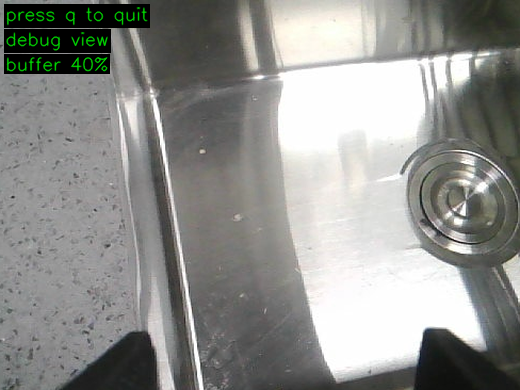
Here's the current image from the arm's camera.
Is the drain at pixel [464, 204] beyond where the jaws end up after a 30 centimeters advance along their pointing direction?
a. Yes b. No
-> a
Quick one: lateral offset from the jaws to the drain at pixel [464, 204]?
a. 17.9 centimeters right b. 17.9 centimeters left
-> a
